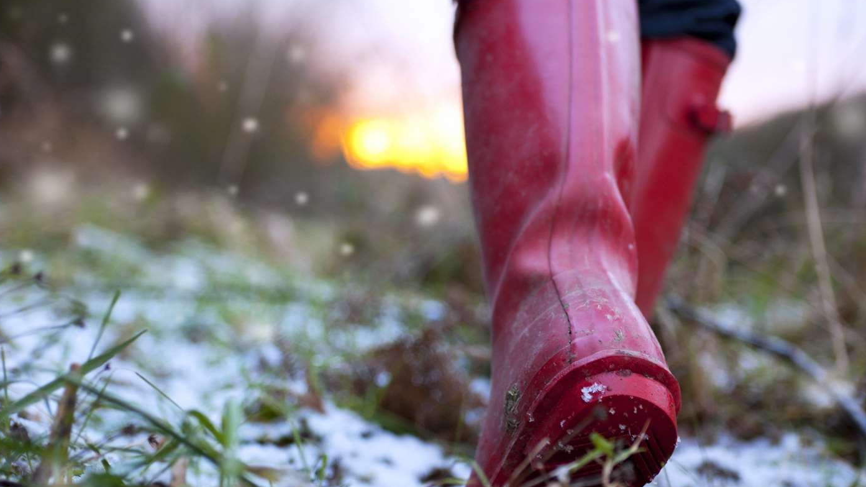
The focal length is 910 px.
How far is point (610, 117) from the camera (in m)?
0.73
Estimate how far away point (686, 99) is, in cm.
89.5
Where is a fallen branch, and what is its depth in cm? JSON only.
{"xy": [785, 355], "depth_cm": 111.9}
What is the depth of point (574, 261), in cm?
69.0
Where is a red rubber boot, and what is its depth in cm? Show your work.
Location: (671, 147)
Edges: (644, 313), (690, 39)
Apparent span = √((690 − 644)² + (313 − 39)²) = 278 px
True span ≈ 27.9 cm
Distance = focal length × true span ÷ apparent span = 910 × 27.9 ÷ 278 = 91.3 cm
